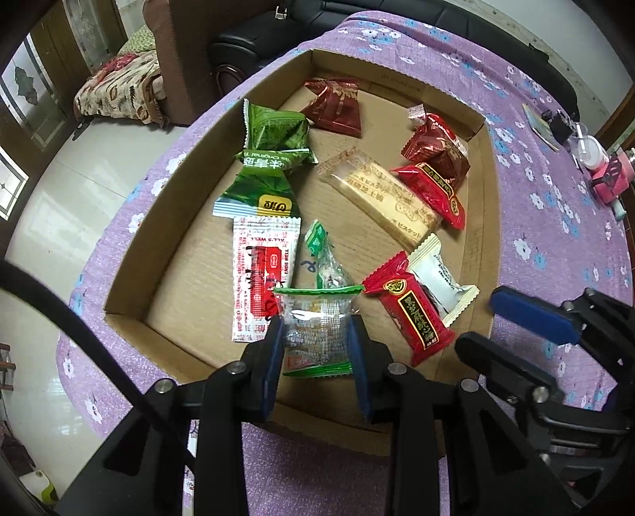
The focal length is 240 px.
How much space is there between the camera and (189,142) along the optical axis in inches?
6.94

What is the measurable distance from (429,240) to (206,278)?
5.55 inches

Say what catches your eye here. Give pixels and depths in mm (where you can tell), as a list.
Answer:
- purple flowered cloth (556, 246)
- white-and-red sachet (262, 278): 129 mm
- shallow cardboard box (131, 274): 114 mm
- white packet (441, 278): 132 mm

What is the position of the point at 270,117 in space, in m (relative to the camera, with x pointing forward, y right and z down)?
(0.147, -0.032, -0.101)

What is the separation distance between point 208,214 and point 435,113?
0.792 feet

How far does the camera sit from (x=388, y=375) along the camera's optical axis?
0.073 metres

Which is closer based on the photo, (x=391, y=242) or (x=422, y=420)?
(x=422, y=420)

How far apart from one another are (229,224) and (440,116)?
0.235 m

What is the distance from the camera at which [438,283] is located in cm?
13.2

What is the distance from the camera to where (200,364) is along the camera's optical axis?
120mm

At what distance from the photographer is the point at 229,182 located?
16.3 cm

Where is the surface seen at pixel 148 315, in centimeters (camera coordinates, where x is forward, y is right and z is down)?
(13.1, -11.0, 3.5)

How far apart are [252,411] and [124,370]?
0.121 metres

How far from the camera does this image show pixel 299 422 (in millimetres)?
105

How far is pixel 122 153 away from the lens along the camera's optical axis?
3.679ft

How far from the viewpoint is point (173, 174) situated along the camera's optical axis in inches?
4.79

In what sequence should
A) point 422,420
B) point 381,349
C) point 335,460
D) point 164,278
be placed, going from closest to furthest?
point 422,420 → point 381,349 → point 335,460 → point 164,278

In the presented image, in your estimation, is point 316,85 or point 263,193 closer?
point 263,193
